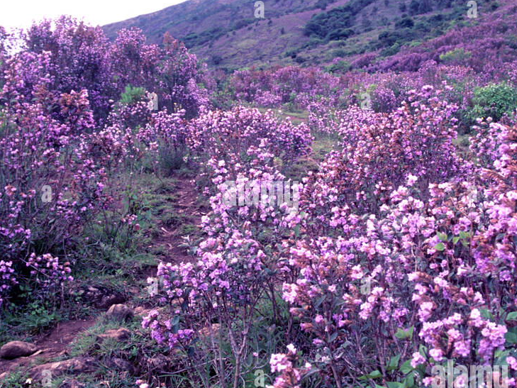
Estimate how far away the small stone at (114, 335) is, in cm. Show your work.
Opposite edges: (98, 338), (131, 332)
Physical span ~ 28.5 cm
Span in the image = sqrt((131 - 98)**2 + (338 - 332)**2) = 34 px
Focal length ~ 510 px
Distance = focal length * physical span / span in the image = 510 * 28.5 / 34 = 427.5 cm
